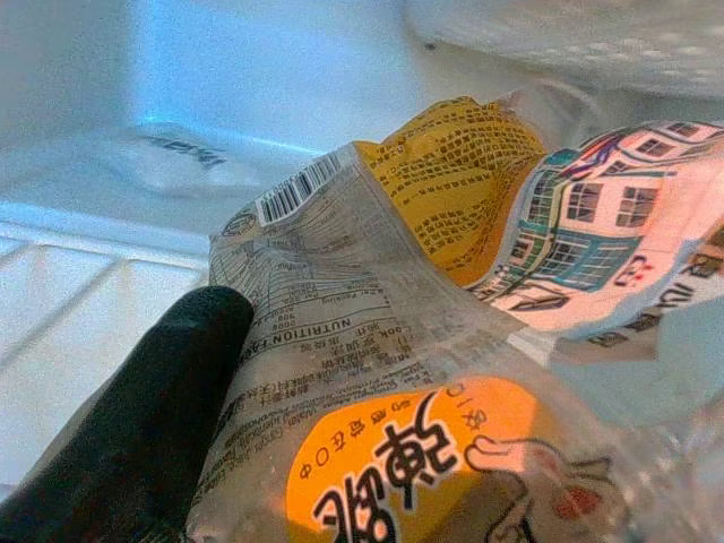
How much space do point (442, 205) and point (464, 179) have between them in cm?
1.2

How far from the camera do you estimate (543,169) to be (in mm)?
104

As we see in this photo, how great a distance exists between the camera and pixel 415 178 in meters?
0.119

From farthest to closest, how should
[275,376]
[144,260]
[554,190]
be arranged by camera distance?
[144,260], [554,190], [275,376]

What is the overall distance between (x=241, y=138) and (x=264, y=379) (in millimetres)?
238

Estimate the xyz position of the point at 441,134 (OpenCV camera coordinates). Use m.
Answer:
(0.024, -0.039, 0.133)

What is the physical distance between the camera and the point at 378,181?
0.119 m

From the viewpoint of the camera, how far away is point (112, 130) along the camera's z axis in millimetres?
239

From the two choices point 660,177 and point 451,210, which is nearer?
point 660,177

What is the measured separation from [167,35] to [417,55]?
14.1cm

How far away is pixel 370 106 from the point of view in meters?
0.268

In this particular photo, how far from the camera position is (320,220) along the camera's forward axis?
118mm

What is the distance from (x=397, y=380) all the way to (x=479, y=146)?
0.093 m

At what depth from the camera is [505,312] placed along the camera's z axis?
0.082 metres

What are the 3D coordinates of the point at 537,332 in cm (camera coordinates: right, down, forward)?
(2.9, 1.0, 7.4)

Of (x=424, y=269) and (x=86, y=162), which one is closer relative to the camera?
(x=424, y=269)

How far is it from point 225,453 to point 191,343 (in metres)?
0.016

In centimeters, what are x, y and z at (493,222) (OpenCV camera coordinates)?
(3.1, -1.0, 10.5)

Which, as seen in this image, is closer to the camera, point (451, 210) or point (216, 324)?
point (216, 324)

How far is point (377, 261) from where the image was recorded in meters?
0.102

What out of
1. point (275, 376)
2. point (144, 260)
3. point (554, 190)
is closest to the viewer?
point (275, 376)

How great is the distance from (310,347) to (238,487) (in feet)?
0.070

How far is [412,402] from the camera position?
0.055 meters
